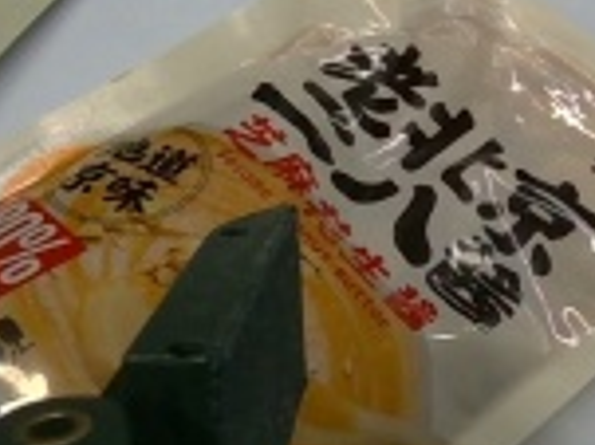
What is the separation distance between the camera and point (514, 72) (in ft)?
0.545

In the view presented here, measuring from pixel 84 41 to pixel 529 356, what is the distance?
100mm

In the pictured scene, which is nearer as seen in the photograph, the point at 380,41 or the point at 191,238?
the point at 191,238

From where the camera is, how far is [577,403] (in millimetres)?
135

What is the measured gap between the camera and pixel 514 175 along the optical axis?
0.150 meters

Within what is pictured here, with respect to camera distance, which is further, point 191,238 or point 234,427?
point 191,238

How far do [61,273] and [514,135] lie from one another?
8.2cm

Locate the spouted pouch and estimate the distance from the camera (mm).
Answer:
(392, 194), 145 mm

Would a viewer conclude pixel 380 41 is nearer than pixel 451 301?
No

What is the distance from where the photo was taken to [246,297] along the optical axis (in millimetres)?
81

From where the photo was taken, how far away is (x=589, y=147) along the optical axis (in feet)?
0.526

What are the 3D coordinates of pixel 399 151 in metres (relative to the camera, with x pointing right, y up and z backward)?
(0.018, 0.012, -0.150)

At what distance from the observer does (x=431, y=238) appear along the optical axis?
0.466ft

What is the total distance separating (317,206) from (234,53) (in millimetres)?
42

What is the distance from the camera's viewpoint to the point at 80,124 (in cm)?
15.7

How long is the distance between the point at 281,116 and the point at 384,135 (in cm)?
1.8

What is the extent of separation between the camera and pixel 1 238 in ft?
0.453

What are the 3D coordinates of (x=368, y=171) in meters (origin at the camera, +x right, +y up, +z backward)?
(0.013, 0.009, -0.147)
